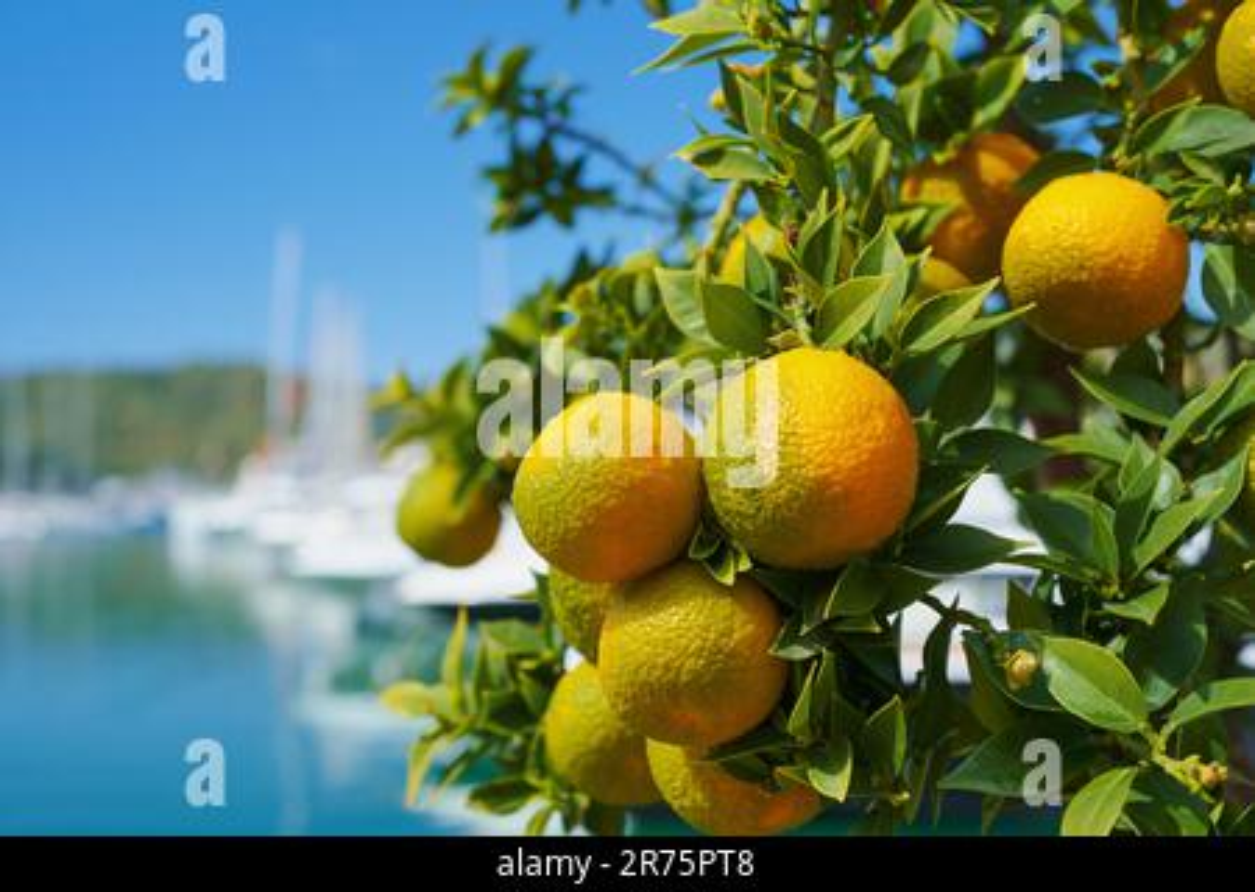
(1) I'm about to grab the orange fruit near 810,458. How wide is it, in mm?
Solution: Approximately 47 millimeters
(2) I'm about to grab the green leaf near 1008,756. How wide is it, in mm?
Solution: Approximately 16 millimeters
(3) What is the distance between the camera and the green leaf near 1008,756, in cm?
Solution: Approximately 47.0 centimeters
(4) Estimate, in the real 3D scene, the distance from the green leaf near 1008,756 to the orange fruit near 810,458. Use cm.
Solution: Approximately 8.9 centimeters
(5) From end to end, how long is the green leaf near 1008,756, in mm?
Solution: Approximately 35 millimeters
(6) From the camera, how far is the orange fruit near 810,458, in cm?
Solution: Approximately 44.0 centimeters
